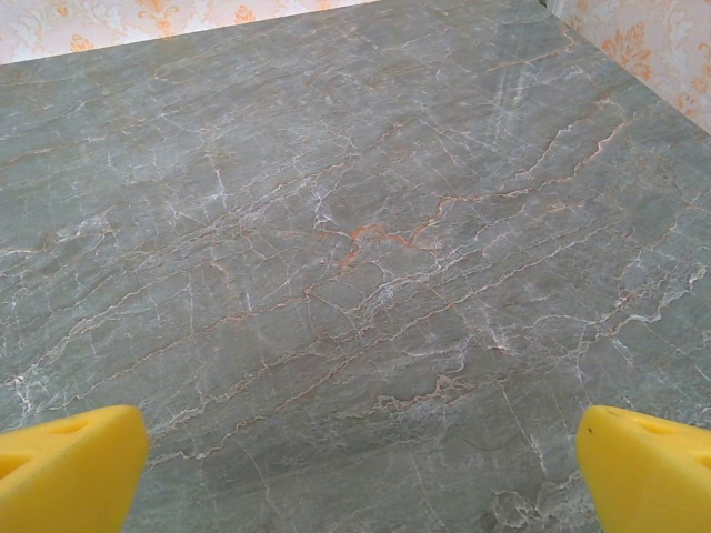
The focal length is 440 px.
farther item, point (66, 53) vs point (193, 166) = Point (66, 53)
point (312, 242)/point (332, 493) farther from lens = Point (312, 242)
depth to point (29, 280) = 20.3 centimeters
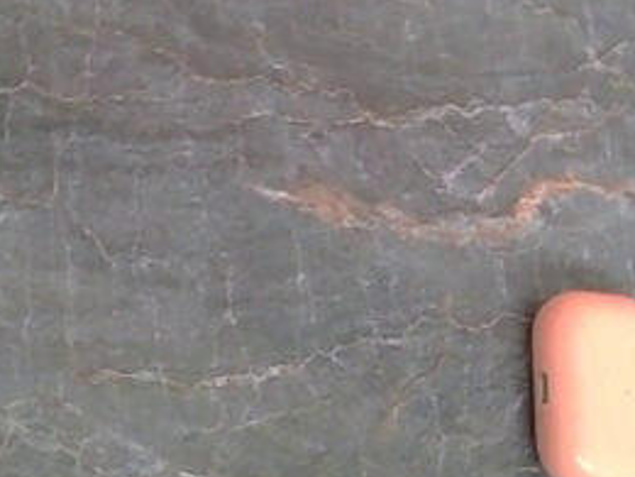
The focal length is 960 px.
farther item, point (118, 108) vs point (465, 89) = Point (465, 89)
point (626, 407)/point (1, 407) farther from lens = Point (626, 407)
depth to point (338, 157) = 28.6 centimeters
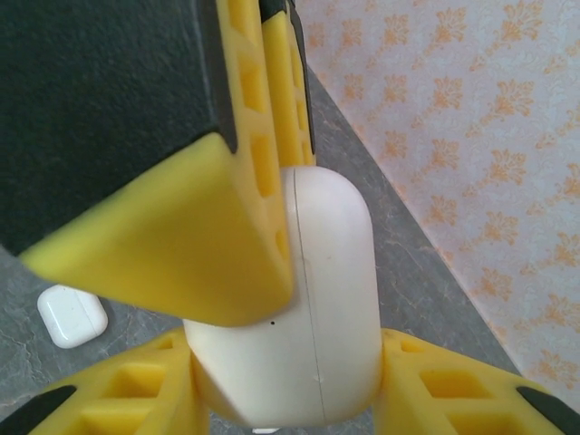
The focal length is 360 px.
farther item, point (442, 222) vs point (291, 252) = Point (442, 222)
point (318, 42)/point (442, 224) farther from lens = Point (318, 42)
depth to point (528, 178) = 49.0 centimeters
